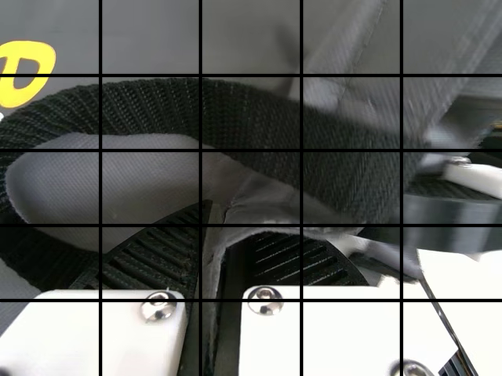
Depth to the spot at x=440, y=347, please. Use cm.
45.8 cm

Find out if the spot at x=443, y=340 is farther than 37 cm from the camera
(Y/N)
Y

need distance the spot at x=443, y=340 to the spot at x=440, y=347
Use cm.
1.6 cm

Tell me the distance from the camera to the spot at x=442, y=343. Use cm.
46.3 cm

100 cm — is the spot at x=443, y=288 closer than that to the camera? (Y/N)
Y

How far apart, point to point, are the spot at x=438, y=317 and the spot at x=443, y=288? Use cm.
5.3 cm

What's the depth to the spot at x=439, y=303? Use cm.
49.5 cm

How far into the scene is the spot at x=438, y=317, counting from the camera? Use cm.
48.3 cm

